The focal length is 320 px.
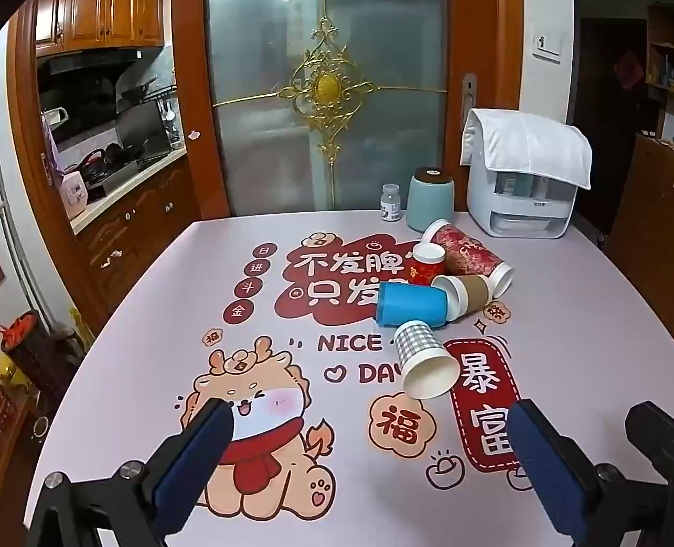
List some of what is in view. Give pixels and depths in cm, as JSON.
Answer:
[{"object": "white appliance", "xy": [520, 206], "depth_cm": 63.9}, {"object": "blue cup", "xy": [409, 305], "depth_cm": 44.4}, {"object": "small red cup", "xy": [427, 265], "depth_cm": 50.6}, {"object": "small white bottle", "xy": [392, 204], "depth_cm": 76.5}, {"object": "long red patterned cup", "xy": [468, 256], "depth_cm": 52.7}, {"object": "checked cup", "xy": [423, 357], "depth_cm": 34.4}]

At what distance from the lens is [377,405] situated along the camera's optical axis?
37.2cm

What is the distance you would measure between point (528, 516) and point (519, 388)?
18.2 cm

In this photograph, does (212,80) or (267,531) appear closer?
(267,531)

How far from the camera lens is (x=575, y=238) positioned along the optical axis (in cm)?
70.6

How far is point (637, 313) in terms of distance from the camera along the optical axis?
0.455 m

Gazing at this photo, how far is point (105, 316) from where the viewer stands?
1239 millimetres

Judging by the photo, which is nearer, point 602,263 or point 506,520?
point 506,520

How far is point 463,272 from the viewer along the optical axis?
53.4 centimetres

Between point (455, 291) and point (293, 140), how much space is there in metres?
0.598

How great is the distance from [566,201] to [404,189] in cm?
44.0

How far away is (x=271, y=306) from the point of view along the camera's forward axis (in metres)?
0.546

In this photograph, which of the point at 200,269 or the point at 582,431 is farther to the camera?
the point at 200,269

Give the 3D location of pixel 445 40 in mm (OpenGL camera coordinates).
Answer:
(250, 603, -626)

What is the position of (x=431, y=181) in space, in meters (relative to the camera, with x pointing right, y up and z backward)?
(0.202, 0.207, -0.667)

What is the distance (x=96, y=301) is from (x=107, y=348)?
994 millimetres

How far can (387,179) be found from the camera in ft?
2.821

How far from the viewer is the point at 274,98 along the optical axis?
0.738 meters
